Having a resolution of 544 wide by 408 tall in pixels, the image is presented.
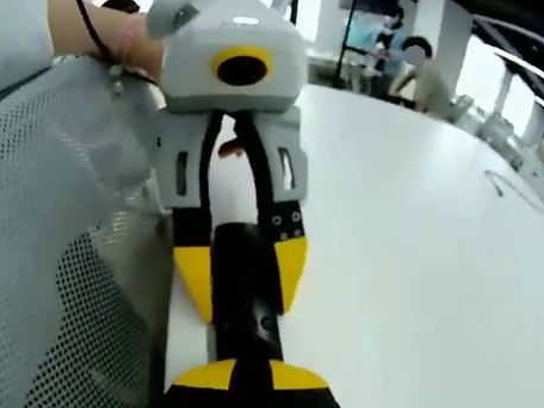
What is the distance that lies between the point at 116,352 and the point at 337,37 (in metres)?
3.78

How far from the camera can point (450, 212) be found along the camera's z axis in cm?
28.8

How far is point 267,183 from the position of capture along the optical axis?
149 millimetres

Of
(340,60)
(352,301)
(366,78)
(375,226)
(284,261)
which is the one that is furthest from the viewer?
(366,78)

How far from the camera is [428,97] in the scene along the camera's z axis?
5.441 feet

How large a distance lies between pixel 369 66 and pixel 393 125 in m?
1.72

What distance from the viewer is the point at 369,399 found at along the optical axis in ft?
0.37

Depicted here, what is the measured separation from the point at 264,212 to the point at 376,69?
228.1cm

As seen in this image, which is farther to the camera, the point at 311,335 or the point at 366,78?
the point at 366,78

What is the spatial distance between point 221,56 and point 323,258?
16.2cm

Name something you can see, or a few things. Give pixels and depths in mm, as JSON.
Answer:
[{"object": "remote control", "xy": [246, 289], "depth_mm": 140}]

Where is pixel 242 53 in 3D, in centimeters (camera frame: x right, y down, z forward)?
(-1.1, -6.7, 9.6)

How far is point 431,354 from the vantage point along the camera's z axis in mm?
137

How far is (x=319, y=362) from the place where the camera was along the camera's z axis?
0.433 ft

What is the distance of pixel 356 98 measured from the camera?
2.245ft

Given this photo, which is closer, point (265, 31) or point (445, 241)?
point (265, 31)

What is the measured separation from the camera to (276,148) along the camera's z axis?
14.9 cm

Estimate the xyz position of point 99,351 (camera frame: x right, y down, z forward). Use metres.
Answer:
(-0.122, 0.102, 0.126)
